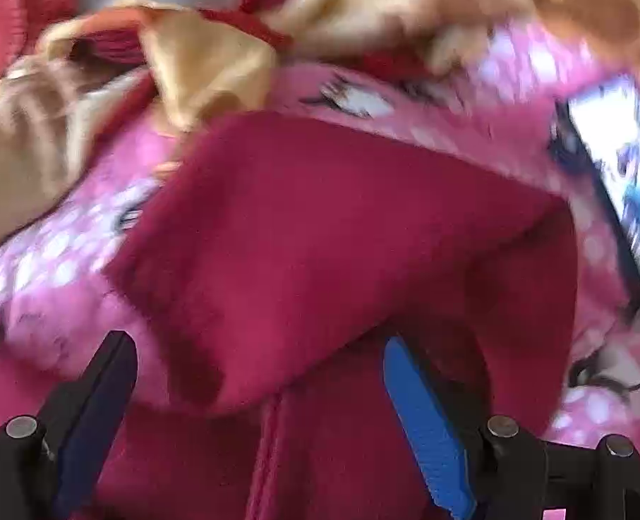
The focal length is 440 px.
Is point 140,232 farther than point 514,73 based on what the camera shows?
No

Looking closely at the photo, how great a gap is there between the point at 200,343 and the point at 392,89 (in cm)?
20.0

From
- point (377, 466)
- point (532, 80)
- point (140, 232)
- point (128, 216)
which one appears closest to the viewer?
point (377, 466)

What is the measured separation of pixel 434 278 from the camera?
13.4 centimetres

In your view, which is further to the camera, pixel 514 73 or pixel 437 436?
pixel 514 73

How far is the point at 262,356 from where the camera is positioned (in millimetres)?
141

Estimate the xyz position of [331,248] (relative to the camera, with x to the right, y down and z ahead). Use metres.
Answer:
(0.004, -0.004, 0.140)

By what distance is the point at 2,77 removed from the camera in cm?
38.3

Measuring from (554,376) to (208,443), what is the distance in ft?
0.396

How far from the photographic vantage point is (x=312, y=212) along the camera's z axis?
14.4cm

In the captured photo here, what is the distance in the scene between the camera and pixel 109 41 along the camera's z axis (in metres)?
0.234

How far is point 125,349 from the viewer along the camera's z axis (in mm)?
97

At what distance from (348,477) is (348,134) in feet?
0.368

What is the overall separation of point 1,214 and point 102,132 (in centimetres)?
8.3

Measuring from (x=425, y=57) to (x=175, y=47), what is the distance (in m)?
0.185

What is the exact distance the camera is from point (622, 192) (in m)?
0.220

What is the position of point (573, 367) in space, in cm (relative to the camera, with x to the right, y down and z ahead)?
(9.9, 4.2, 14.4)

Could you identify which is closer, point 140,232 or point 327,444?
point 327,444

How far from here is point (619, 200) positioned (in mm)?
220

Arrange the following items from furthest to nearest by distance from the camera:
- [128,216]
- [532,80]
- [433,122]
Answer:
[532,80] → [433,122] → [128,216]

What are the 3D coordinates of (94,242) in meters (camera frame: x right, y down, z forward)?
(-0.108, -0.007, 0.189)

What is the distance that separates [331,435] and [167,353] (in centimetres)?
6.8

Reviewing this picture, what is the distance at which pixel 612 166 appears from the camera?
0.733 feet
